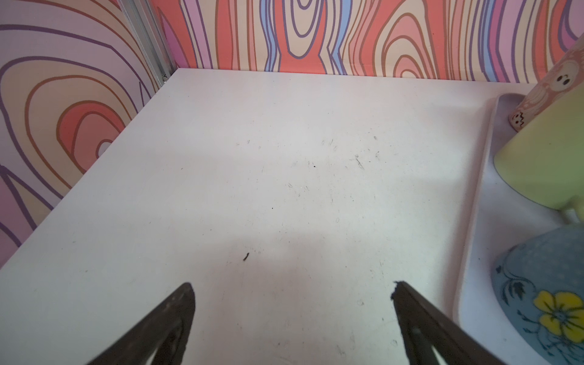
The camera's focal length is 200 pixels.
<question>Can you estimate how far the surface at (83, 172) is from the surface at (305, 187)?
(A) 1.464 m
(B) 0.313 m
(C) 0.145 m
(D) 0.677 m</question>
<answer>(B) 0.313 m</answer>
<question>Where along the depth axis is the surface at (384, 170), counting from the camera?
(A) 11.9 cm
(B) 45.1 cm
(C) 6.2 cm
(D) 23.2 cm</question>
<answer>(D) 23.2 cm</answer>
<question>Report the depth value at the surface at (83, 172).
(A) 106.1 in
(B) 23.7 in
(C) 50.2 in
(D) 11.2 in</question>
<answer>(D) 11.2 in</answer>
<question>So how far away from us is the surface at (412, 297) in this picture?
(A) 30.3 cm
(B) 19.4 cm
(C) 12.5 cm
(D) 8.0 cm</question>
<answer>(D) 8.0 cm</answer>
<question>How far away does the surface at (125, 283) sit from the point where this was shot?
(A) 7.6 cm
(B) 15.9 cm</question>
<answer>(B) 15.9 cm</answer>
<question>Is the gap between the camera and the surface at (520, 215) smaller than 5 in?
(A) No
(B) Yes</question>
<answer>(A) No</answer>
